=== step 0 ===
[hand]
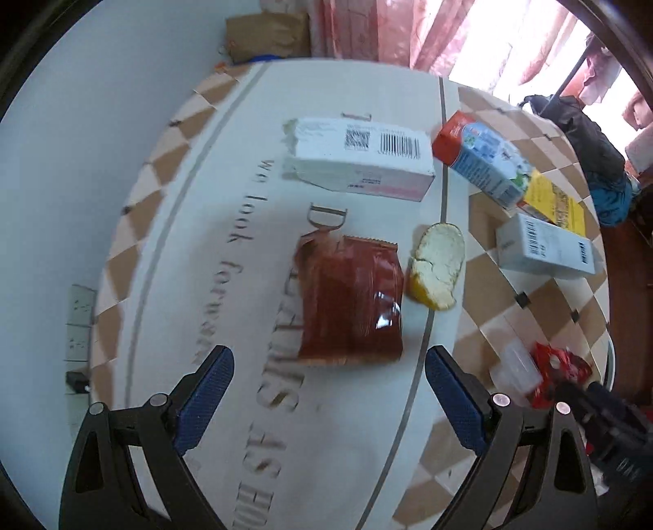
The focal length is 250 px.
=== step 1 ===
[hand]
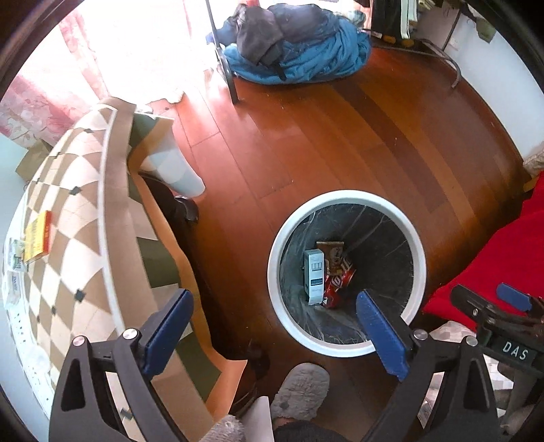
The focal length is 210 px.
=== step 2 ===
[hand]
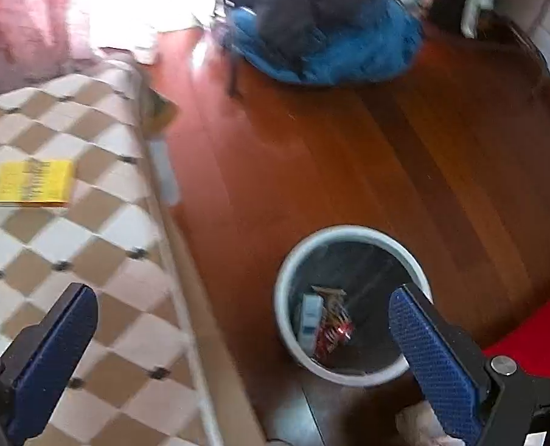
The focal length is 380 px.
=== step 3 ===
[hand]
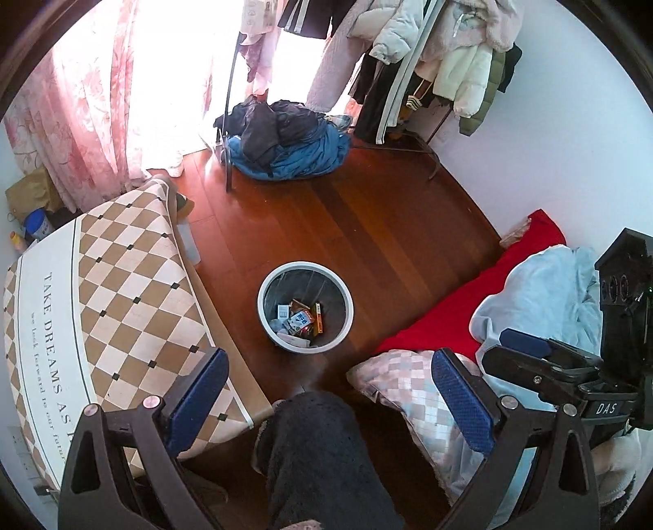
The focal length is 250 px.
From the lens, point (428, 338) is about 61 centimetres away.
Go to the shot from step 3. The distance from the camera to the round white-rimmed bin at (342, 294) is 70 centimetres.
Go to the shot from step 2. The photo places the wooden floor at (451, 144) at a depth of 110 centimetres.
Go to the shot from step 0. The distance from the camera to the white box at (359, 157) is 15 centimetres.
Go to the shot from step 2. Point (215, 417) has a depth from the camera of 32 centimetres.
